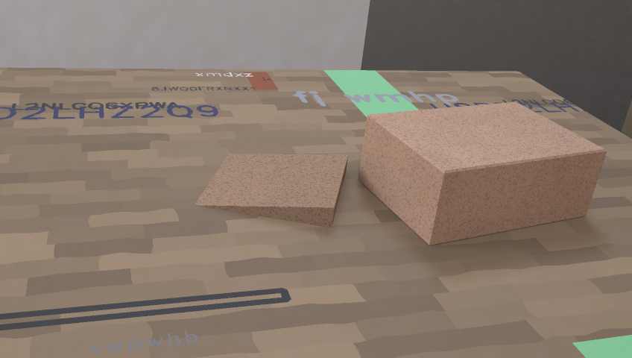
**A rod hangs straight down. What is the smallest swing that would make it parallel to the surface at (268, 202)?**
81 deg

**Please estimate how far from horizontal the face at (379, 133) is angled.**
90 deg

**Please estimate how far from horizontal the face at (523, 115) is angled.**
0 deg

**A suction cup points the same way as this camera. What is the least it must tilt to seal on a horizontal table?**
63 deg

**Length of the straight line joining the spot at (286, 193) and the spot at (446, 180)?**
3 inches

